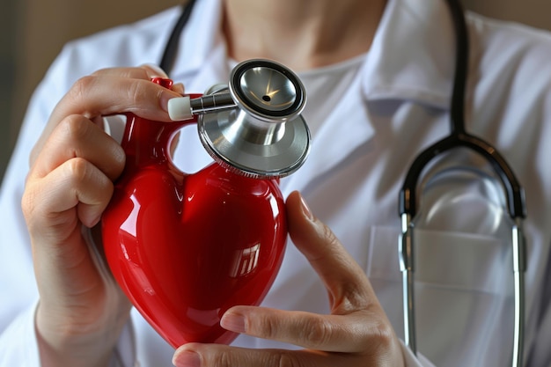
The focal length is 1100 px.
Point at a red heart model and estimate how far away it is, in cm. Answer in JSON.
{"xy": [189, 238], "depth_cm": 49.5}
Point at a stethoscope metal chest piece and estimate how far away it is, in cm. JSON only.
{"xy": [253, 121], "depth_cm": 48.4}
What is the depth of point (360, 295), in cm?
53.7
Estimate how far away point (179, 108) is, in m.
0.49
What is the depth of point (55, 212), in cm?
52.7
